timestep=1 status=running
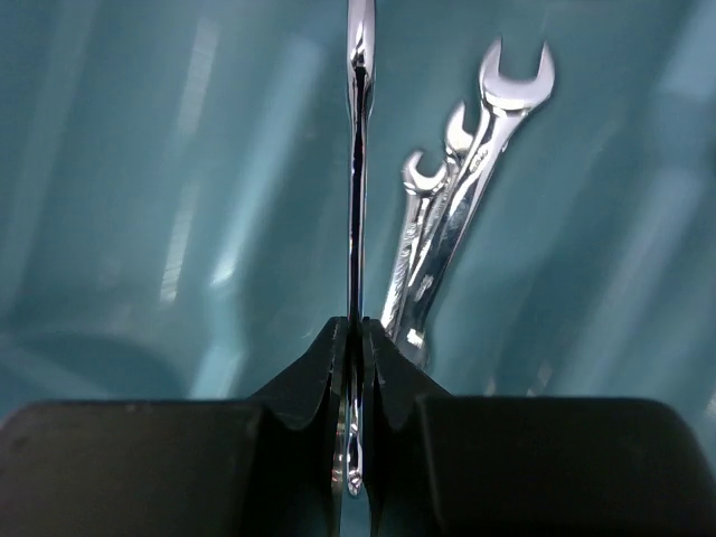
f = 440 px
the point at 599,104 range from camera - 18 cm
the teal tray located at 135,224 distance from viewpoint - 22 cm
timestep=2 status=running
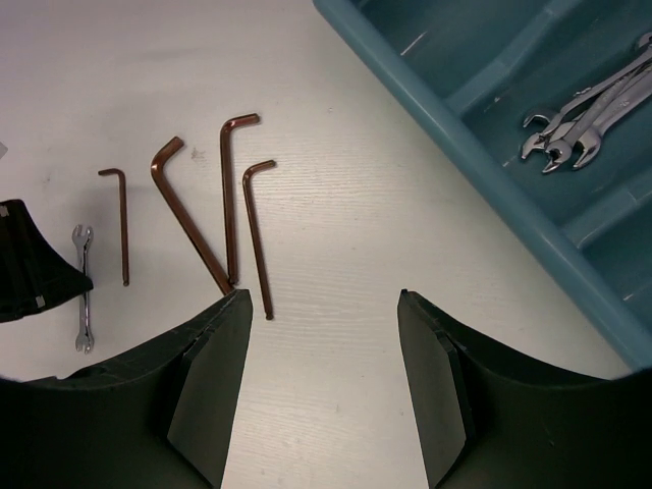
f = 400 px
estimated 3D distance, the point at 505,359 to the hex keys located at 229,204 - 33 cm
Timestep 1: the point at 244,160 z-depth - 22 cm
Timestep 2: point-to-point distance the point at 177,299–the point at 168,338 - 32 cm
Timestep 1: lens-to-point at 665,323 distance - 19 cm
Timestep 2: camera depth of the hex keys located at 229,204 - 38 cm
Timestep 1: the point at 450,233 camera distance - 20 cm
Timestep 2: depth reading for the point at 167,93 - 41 cm
